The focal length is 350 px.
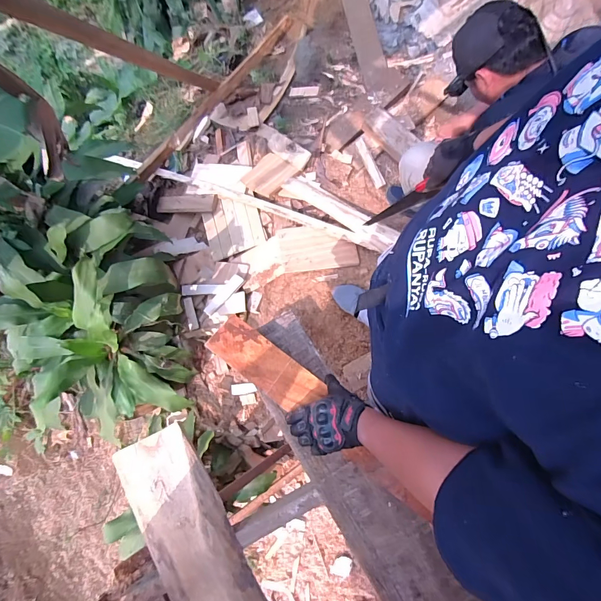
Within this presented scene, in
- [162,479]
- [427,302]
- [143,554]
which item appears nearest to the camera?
[427,302]

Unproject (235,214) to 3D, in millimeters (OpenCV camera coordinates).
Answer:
(-293, -391, 1595)

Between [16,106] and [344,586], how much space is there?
1716mm

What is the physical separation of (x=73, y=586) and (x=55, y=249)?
173.2cm

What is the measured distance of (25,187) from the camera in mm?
1204

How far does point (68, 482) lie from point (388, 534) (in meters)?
1.930

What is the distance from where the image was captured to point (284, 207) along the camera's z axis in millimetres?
1557

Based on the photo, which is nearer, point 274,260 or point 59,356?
point 59,356

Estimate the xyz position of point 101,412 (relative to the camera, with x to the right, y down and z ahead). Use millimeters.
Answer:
(-631, 355, 1116)

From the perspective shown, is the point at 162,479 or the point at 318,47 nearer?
the point at 162,479

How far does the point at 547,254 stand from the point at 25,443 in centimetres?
252.8

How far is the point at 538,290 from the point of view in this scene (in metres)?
0.207

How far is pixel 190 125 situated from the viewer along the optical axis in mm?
1866

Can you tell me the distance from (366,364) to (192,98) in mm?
1913

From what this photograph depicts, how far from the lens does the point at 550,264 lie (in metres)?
0.210

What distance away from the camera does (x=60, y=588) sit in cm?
174.6

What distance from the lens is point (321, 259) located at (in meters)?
1.450

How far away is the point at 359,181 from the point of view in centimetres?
157.6

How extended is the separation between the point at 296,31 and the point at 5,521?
3062 mm

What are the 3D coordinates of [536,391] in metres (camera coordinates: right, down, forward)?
(0.138, 0.053, 0.205)

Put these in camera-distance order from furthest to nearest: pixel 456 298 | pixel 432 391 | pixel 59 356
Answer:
pixel 59 356, pixel 432 391, pixel 456 298

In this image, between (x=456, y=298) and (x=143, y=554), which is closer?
(x=456, y=298)

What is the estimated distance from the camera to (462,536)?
1.067 feet
